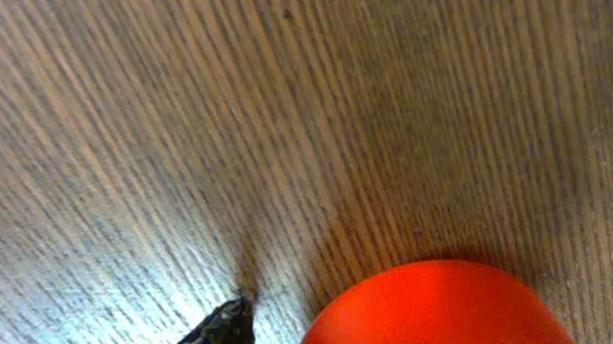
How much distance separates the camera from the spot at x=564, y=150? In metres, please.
0.092
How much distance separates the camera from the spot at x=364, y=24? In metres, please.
0.081
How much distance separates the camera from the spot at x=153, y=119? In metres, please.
0.087
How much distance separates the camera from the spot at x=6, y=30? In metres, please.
0.080
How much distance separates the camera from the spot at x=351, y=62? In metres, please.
0.084
